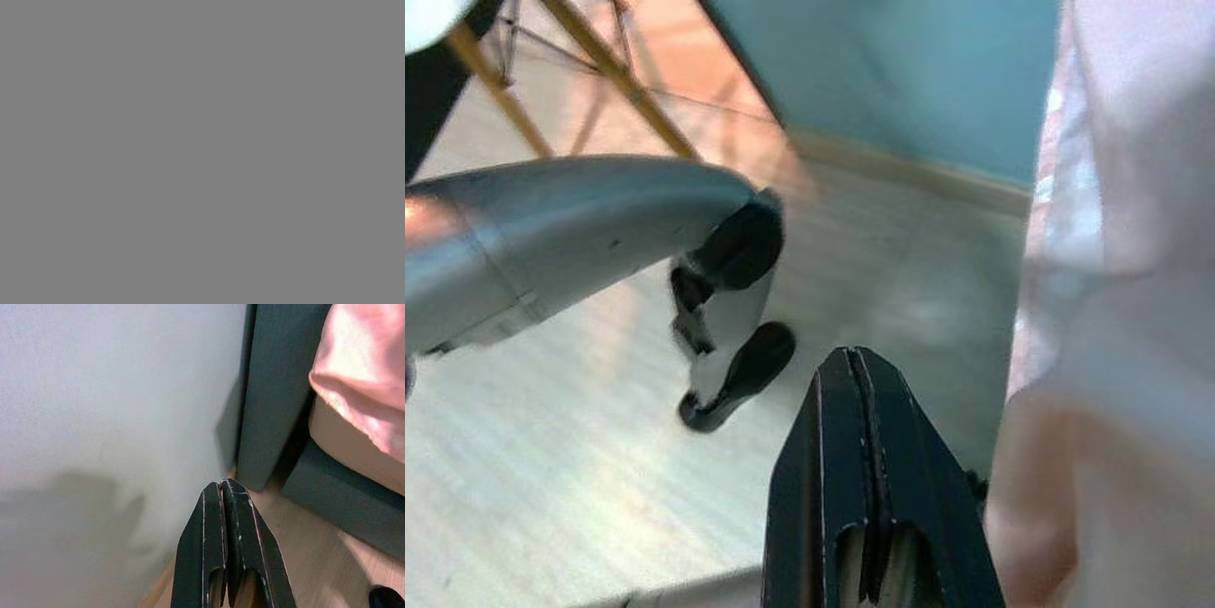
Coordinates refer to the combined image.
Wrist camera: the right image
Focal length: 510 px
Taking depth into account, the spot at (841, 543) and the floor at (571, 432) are 31.2in apart.
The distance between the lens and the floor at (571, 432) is 29.6in.
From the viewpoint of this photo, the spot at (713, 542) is 25.3in away.
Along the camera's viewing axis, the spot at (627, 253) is 13.1in out.
